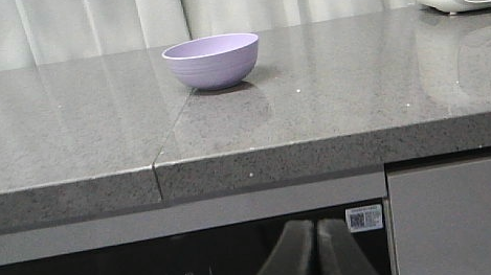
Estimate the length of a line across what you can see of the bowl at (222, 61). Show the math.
Real span ~ 11.5 cm
Endpoints: (171, 69), (257, 56)
Apparent span = sqrt((257 - 171)**2 + (69 - 56)**2) = 87 px
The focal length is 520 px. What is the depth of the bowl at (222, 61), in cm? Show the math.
Depth = focal length * real span / apparent span = 520 * 11.5 / 87 = 68.7 cm
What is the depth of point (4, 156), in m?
0.596
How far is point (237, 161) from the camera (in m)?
0.510
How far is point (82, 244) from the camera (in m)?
0.544
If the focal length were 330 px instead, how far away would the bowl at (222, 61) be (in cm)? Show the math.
Depth = focal length * real span / apparent span = 330 * 11.5 / 87 = 43.6 cm
